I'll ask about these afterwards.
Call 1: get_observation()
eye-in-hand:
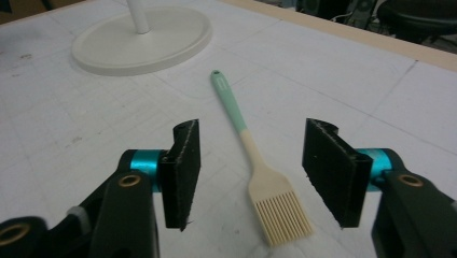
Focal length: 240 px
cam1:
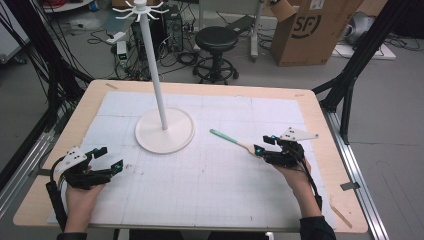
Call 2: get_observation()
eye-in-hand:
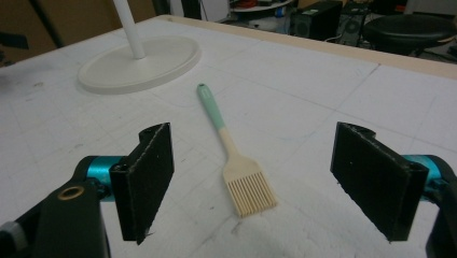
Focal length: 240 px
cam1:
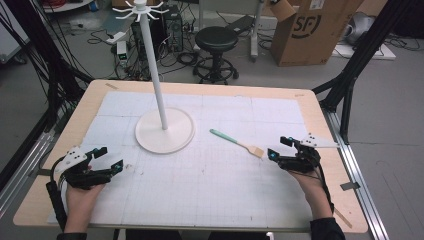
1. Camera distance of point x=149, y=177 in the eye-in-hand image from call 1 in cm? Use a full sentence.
Point x=149, y=177 in the eye-in-hand image from call 1 is at a depth of 7.6 centimeters.
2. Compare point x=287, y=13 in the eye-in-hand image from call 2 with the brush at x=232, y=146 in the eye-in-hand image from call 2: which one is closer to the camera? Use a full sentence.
Of point x=287, y=13 in the eye-in-hand image from call 2 and the brush at x=232, y=146 in the eye-in-hand image from call 2, the one in front from the camera's view is the brush at x=232, y=146 in the eye-in-hand image from call 2.
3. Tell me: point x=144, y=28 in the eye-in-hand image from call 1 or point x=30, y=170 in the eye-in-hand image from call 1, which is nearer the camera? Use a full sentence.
Weighing point x=144, y=28 in the eye-in-hand image from call 1 against point x=30, y=170 in the eye-in-hand image from call 1 for camera distance, the nearer is point x=30, y=170 in the eye-in-hand image from call 1.
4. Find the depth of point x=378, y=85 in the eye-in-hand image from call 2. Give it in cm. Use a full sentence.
The z-distance from the camera to point x=378, y=85 in the eye-in-hand image from call 2 is 27.2 centimeters.
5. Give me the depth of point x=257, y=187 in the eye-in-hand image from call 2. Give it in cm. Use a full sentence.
Point x=257, y=187 in the eye-in-hand image from call 2 appears at a camera distance of 17.7 centimeters.
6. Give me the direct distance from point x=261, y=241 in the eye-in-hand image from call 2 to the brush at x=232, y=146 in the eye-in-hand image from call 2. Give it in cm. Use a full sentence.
The straight-line distance between point x=261, y=241 in the eye-in-hand image from call 2 and the brush at x=232, y=146 in the eye-in-hand image from call 2 is 9.1 centimeters.
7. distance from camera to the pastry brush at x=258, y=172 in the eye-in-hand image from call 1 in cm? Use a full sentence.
Relative to the camera, the pastry brush at x=258, y=172 in the eye-in-hand image from call 1 sits at a depth of 17.7 centimeters.
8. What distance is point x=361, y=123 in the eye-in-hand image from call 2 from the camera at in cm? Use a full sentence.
The distance from the camera to point x=361, y=123 in the eye-in-hand image from call 2 is 22.5 centimeters.
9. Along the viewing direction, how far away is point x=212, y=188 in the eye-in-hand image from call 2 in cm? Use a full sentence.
Point x=212, y=188 in the eye-in-hand image from call 2 appears at a camera distance of 18.7 centimeters.
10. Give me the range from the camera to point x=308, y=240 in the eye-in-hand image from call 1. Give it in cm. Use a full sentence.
The camera depth at point x=308, y=240 in the eye-in-hand image from call 1 is 14.6 centimeters.
